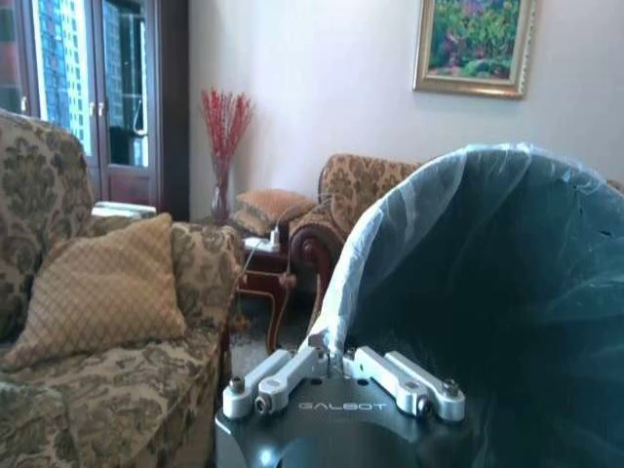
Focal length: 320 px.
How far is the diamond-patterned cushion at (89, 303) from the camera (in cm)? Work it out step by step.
True size ~ 37.0 cm
Endpoints: (77, 238), (99, 350)
Size in the image = sqrt((99 - 77)**2 + (350 - 238)**2) = 114 px
Distance = focal length * true size / size in the image = 320 * 37.0 / 114 = 103.9 cm
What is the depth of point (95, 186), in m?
2.268
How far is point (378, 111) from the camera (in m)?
2.451
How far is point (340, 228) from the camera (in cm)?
179.8
